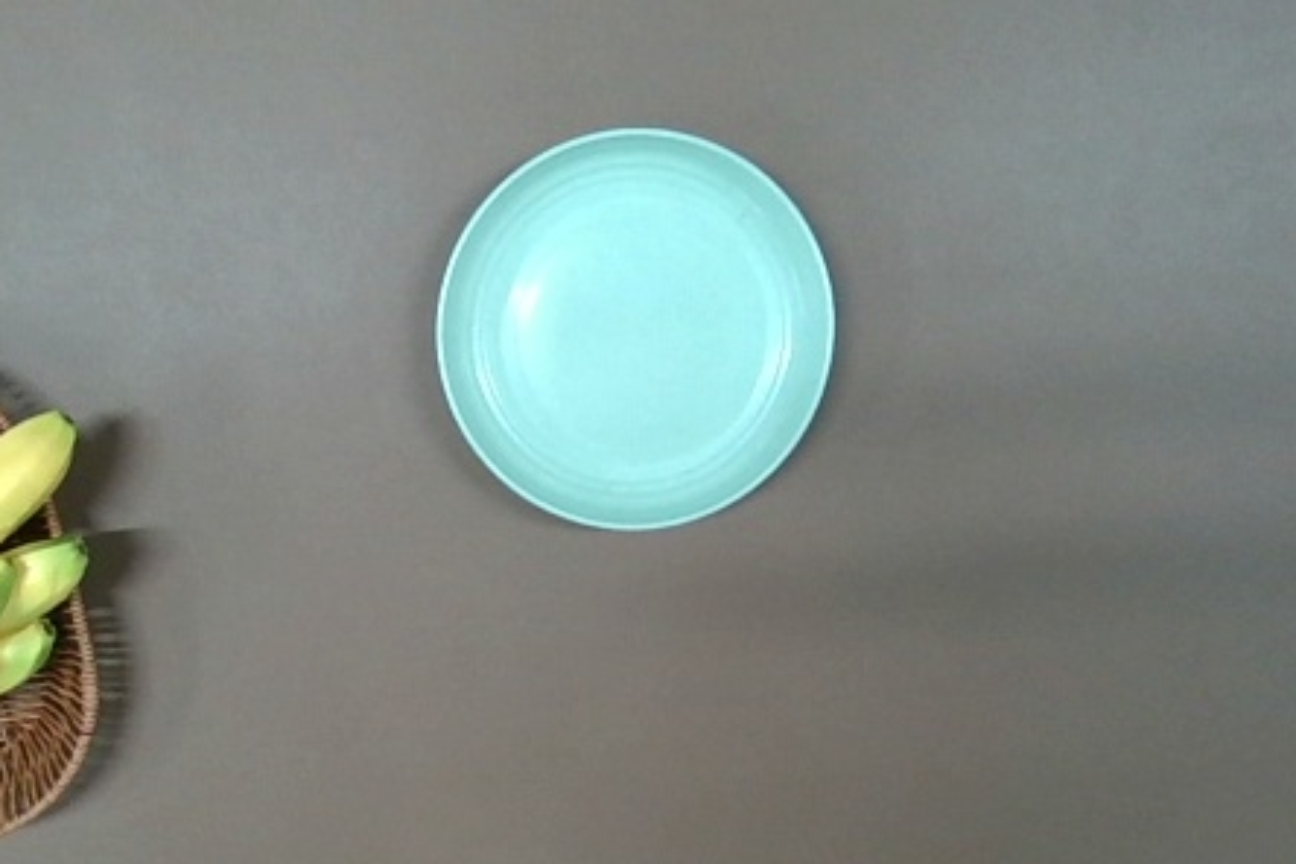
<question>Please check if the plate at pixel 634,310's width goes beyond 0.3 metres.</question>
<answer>no</answer>
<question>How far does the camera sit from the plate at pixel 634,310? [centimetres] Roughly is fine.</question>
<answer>58 centimetres</answer>
